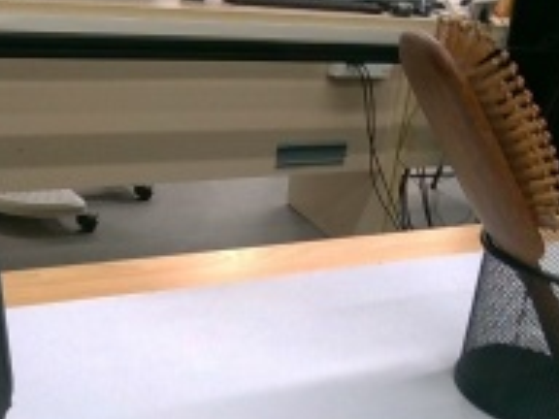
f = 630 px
The camera depth at point (x=356, y=245) is 622 mm.
The camera is separated from point (x=368, y=359) by 413 mm.
The direct distance between point (x=429, y=382) and point (x=324, y=338) works out to 74 mm.
Given point (x=429, y=382) and point (x=339, y=184), the farther one from the lens is point (x=339, y=184).
The estimated depth of point (x=234, y=344) from the camera is 412 mm.
The distance separating point (x=356, y=245) and point (x=234, y=344) is roughly 241 mm.
Looking through the camera, point (x=222, y=222) is about 2205 mm away.
